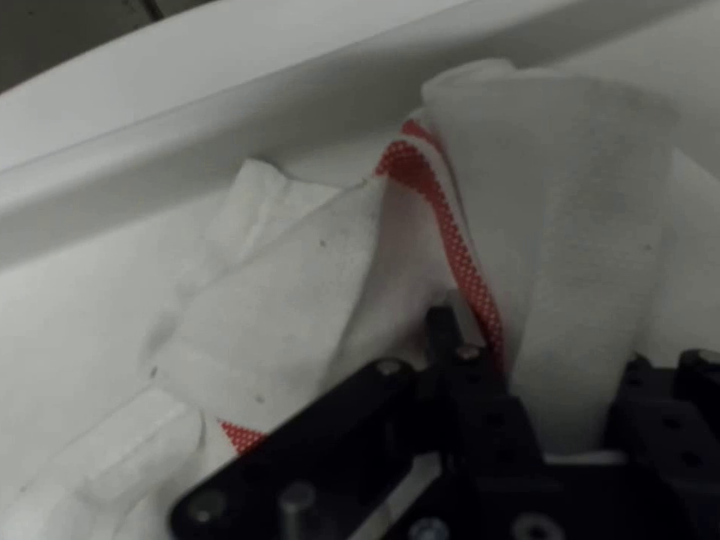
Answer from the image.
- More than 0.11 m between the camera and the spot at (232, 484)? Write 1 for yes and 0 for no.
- 0
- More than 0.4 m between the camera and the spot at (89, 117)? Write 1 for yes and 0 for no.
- 0
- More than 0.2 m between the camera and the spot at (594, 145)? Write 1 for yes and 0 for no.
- 0
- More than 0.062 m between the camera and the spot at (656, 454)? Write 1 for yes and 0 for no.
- 1
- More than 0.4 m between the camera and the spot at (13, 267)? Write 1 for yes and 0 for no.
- 0
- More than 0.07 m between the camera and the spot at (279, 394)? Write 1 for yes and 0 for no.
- 1
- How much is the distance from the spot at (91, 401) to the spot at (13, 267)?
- Around 0.050 m.
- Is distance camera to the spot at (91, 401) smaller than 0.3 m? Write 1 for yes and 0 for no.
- 1
